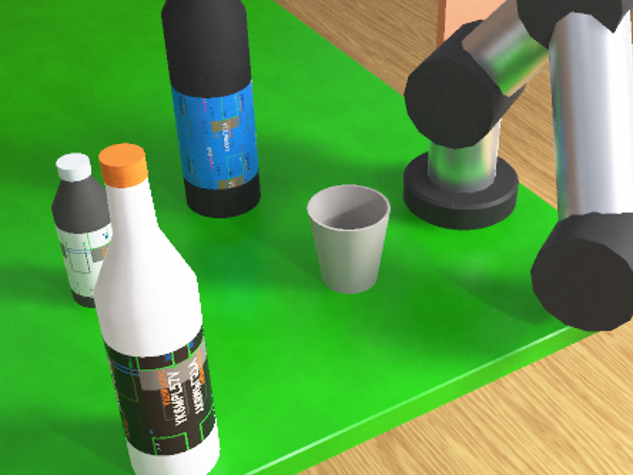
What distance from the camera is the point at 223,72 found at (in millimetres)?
1028

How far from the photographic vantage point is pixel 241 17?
1017 mm

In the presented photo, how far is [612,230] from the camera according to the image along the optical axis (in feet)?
2.773

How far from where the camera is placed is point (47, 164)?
4.057 feet

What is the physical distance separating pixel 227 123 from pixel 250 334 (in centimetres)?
24.3

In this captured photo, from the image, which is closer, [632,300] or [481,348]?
[632,300]

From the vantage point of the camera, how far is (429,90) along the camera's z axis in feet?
3.366

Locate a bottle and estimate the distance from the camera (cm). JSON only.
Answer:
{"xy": [211, 84], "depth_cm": 103.3}

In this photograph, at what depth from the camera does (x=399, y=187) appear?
46.33 inches

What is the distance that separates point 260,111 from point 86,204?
1.458 ft

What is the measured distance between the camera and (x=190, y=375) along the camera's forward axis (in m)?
0.752

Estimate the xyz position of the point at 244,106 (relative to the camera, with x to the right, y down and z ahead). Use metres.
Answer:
(-0.078, -0.143, 1.068)

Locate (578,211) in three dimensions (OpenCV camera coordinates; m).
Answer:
(0.244, -0.024, 0.879)

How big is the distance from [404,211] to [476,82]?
0.204 metres

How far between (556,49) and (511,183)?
235 mm

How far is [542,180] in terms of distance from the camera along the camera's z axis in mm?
2750
